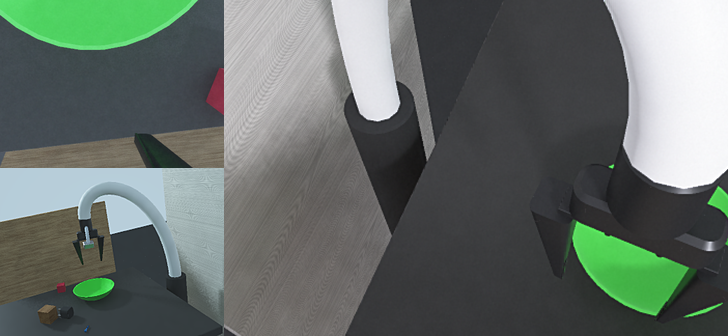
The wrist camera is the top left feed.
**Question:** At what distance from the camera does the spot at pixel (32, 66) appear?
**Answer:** 20.2 centimeters

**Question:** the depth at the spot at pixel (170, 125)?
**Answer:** 24.9 centimeters

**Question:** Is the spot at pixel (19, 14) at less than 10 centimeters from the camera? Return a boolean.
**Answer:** false

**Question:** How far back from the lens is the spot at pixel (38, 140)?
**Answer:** 22.8 centimeters

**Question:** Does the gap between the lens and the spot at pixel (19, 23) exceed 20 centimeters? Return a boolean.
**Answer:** false

